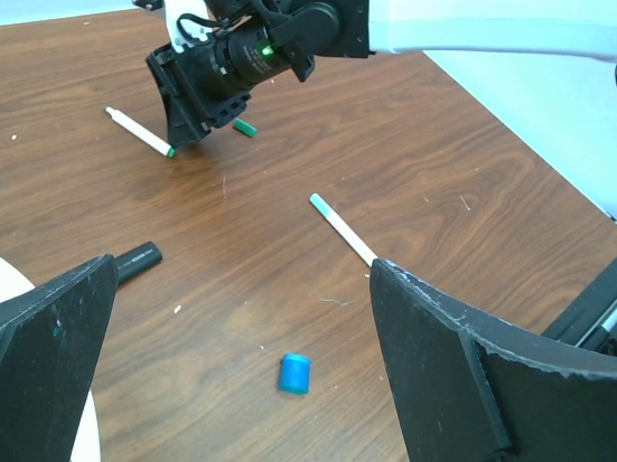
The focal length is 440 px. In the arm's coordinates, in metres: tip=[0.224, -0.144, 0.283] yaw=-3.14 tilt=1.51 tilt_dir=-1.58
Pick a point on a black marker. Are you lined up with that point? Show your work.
Black marker: pixel (142, 257)
Where the gripper would land if lowered straight down: (180, 428)
Offset right in the picture: about -0.055 m
Offset up in the picture: about 0.145 m
Picture right, in the arm's axes = (cos(yaw), sin(yaw)) = (cos(-3.14), sin(-3.14)) = (-1.000, -0.002)
Picture up, in the arm's axes = (-sin(yaw), cos(yaw)) = (0.002, -1.000)
Move = offset right * picture right + offset up * picture up = -0.055 * (-1.000, -0.002) + 0.145 * (0.002, -1.000) = (0.055, -0.145) m
Target = tip + move = (0.224, -0.144) + (0.055, -0.145) = (0.279, -0.289) m
Distance to move = sqrt(0.055^2 + (-0.145)^2) = 0.155 m
Lined up (within 0.02 m)? 0.155 >= 0.02, so no
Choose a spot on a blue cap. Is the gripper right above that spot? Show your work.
Blue cap: pixel (295, 380)
Where the gripper would land if lowered straight down: (180, 428)
Offset right in the picture: about 0.096 m
Offset up in the picture: about 0.041 m
Picture right, in the arm's axes = (cos(yaw), sin(yaw)) = (cos(-3.14), sin(-3.14)) = (-1.000, -0.002)
Picture up, in the arm's axes = (-sin(yaw), cos(yaw)) = (0.002, -1.000)
Move = offset right * picture right + offset up * picture up = 0.096 * (-1.000, -0.002) + 0.041 * (0.002, -1.000) = (-0.096, -0.041) m
Target = tip + move = (0.224, -0.144) + (-0.096, -0.041) = (0.128, -0.185) m
Distance to move = sqrt((-0.096)^2 + (-0.041)^2) = 0.104 m
Lined up (within 0.02 m)? 0.104 >= 0.02, so no
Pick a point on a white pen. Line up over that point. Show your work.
White pen: pixel (152, 140)
Where the gripper would land if lowered straight down: (180, 428)
Offset right in the picture: about -0.070 m
Offset up in the picture: about 0.309 m
Picture right, in the arm's axes = (cos(yaw), sin(yaw)) = (cos(-3.14), sin(-3.14)) = (-1.000, -0.002)
Picture up, in the arm's axes = (-sin(yaw), cos(yaw)) = (0.002, -1.000)
Move = offset right * picture right + offset up * picture up = -0.070 * (-1.000, -0.002) + 0.309 * (0.002, -1.000) = (0.071, -0.309) m
Target = tip + move = (0.224, -0.144) + (0.071, -0.309) = (0.295, -0.453) m
Distance to move = sqrt(0.071^2 + (-0.309)^2) = 0.317 m
Lined up to begin with (within 0.02 m)? 0.317 >= 0.02, so no
